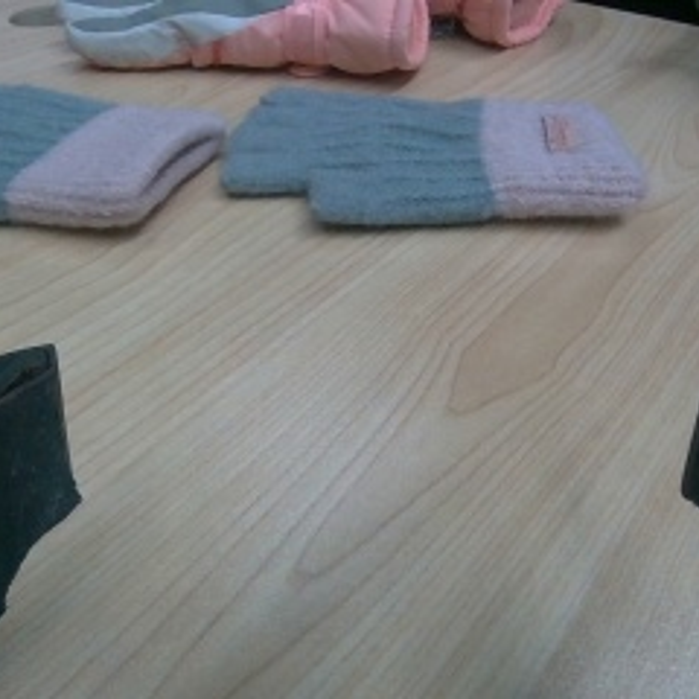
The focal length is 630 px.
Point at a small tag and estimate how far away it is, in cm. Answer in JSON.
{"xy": [560, 126], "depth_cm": 25.3}
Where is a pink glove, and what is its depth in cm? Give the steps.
Location: (362, 36)
Endpoints: (68, 36), (426, 36)
Size in the image = 426 - 68 = 358 px
Real size ≈ 18.5 cm
Depth = focal length × real size / size in the image = 630 × 18.5 / 358 = 32.6 cm
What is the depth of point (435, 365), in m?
0.176
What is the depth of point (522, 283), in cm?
20.2
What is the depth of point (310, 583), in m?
0.130
